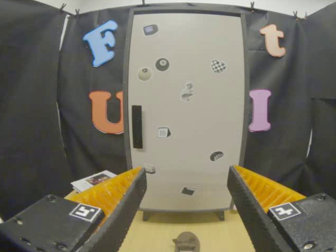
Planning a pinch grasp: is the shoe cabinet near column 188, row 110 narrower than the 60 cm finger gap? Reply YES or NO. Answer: YES
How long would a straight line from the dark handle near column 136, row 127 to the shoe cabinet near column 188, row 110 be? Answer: 16.7 cm
